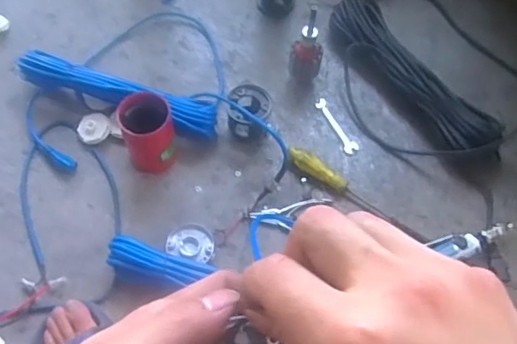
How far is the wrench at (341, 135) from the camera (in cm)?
92.3
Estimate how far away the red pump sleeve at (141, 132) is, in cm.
83.1
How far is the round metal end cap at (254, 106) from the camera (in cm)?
88.9
